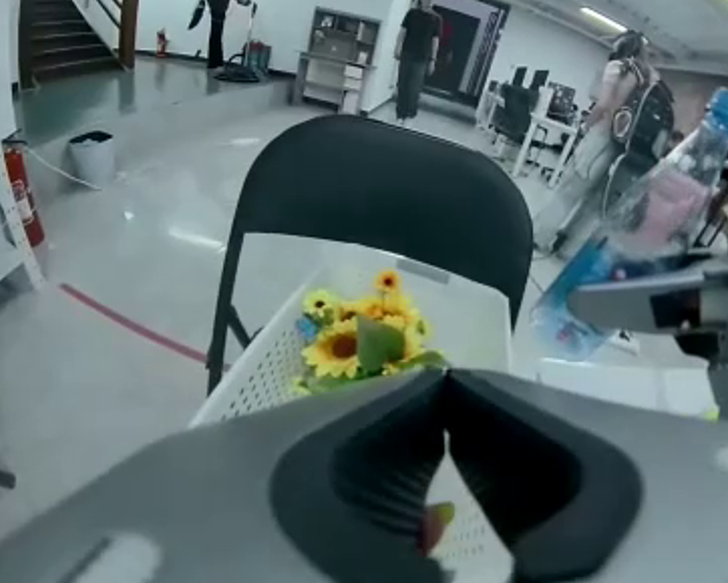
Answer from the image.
**Question:** How far is the spot at <182, 230> from where the picture was taken? Answer in a sentence.
**Answer:** The camera is 140.5 cm from the spot at <182, 230>.

**Question:** For this image, determine the depth of the spot at <272, 103>. Answer in a sentence.
**Answer:** That's 314.1 cm.

**Question:** From the camera, how far is the spot at <718, 222>? Tell me briefly.
**Answer:** 208.1 cm from the camera.

**Question:** Given the spot at <222, 346> and the spot at <636, 324>, return the one farther from the camera. Tell me briefly.
**Answer:** The spot at <222, 346>, by depth.

**Question:** Depth estimate for the spot at <682, 238>, please. Tell me briefly.
**Answer:** Somewhere near 12.5 cm.

**Question:** Work out how far the spot at <630, 276> is from the camera's viewpoint. Tell me briefly.
**Answer:** 15.4 cm, roughly.

**Question:** Taking depth into account, what's the distance between the spot at <718, 222> and the spot at <272, 103>? Answer in a sentence.
**Answer:** I'd say 578.0 cm.

